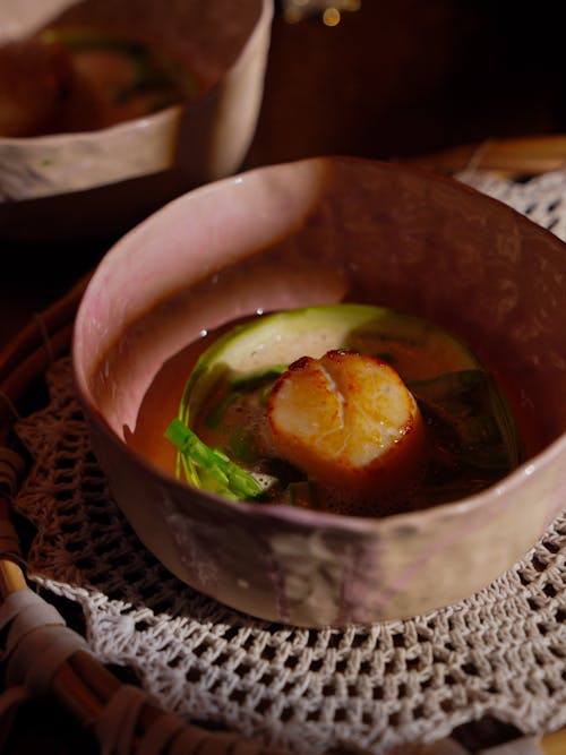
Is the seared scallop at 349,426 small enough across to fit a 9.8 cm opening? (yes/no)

yes

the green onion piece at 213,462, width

1.0 cm

